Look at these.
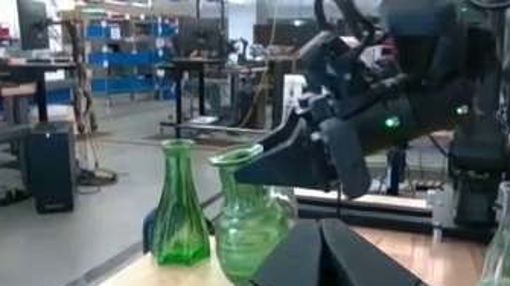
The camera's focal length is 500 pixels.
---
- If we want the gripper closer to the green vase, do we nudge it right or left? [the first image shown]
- Left.
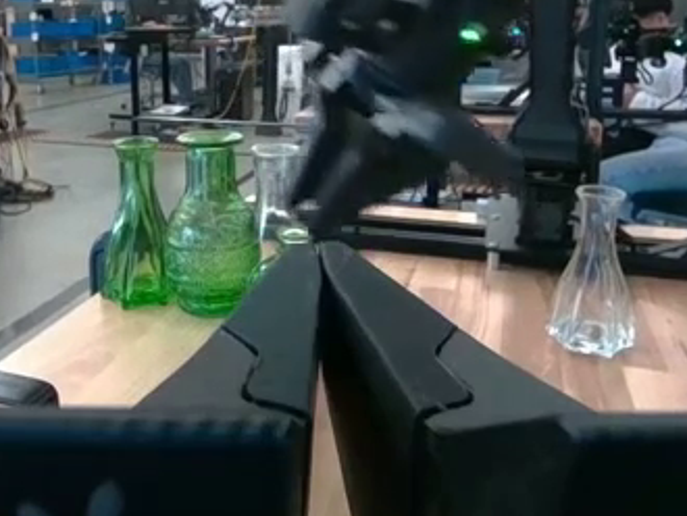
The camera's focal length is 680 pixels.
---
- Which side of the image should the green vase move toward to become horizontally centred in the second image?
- Right.
